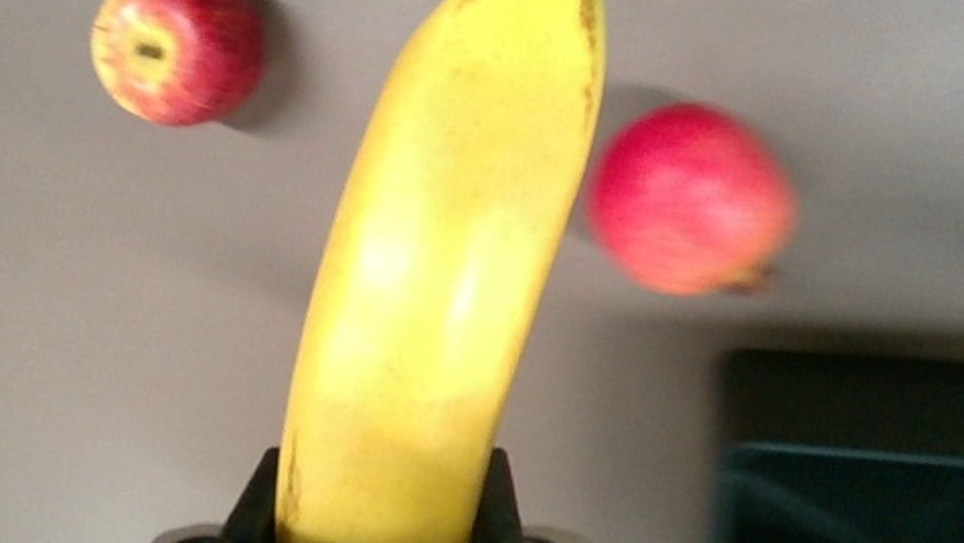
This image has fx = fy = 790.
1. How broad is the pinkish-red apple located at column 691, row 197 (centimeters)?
Looks like 7.9 cm.
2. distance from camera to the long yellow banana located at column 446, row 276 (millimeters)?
The depth is 113 mm.
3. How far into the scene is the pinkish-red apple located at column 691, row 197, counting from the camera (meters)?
It's 0.290 m away.
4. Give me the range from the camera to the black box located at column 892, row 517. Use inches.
Roughly 14.7 in.
